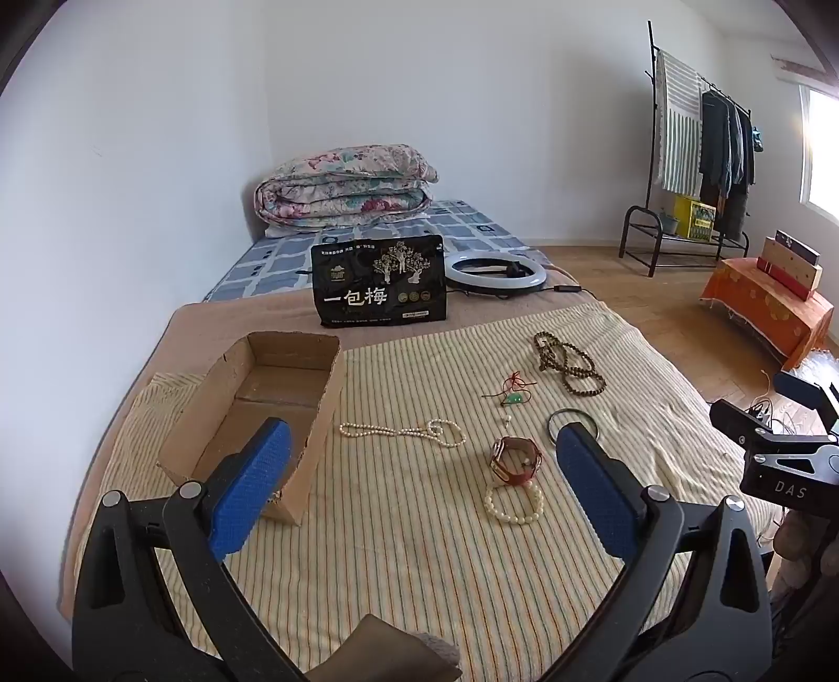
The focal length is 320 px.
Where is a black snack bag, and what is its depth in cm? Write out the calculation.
Location: (362, 280)
Endpoints: (313, 286), (444, 277)
Size in pixels = sqrt((444 - 313)^2 + (286 - 277)^2) = 131 px
Physical size ≈ 23.2 cm
Depth = focal length * physical size / size in pixels = 320 * 23.2 / 131 = 56.7 cm
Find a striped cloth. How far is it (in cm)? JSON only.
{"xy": [397, 538], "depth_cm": 25.9}
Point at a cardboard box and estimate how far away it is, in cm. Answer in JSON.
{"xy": [287, 375], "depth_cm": 45.0}
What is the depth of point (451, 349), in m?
0.506
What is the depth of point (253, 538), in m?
0.245
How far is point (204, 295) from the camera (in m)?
0.778
